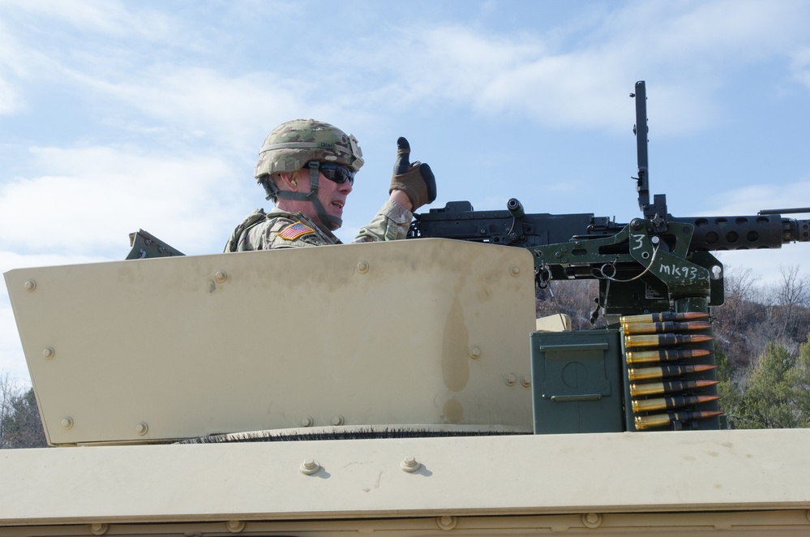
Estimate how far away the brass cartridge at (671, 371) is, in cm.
311.5
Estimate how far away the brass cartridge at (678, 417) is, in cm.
306.8
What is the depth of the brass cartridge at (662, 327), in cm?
319.9
